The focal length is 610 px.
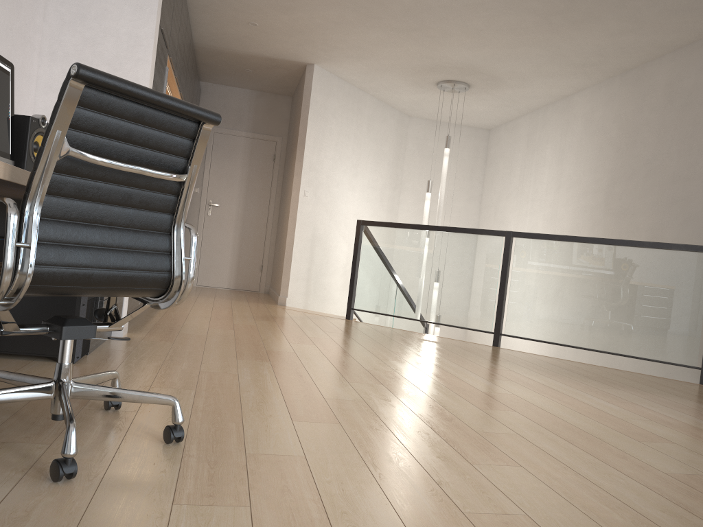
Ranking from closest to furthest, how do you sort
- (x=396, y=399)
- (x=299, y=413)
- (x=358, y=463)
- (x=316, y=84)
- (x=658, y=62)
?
(x=358, y=463), (x=299, y=413), (x=396, y=399), (x=658, y=62), (x=316, y=84)

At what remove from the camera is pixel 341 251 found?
754cm

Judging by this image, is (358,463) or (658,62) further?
(658,62)

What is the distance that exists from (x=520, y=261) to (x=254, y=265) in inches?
162

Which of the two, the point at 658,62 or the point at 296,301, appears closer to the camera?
the point at 658,62

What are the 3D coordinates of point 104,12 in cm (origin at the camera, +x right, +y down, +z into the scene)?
(-142, -144, 350)

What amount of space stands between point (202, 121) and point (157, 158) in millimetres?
165

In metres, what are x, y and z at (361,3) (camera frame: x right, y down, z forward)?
(0.08, -2.13, 5.00)

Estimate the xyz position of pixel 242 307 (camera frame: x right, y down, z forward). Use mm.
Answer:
(-1091, 437, 6107)

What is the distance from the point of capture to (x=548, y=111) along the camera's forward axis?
285 inches

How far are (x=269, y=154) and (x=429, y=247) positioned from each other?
3443mm

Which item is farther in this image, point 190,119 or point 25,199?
point 190,119

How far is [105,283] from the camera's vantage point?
5.46 feet

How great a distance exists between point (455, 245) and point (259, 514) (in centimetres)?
432

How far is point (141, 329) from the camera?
3.95 meters

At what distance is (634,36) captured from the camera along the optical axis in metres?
5.02

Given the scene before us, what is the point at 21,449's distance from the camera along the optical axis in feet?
5.38

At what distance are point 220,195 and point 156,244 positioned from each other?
6.50 meters

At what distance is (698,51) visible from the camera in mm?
4937

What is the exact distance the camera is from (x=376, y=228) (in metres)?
5.97

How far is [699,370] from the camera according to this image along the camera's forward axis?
14.9ft

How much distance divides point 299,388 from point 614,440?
1344 mm

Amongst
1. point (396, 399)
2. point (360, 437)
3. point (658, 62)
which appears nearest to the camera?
point (360, 437)
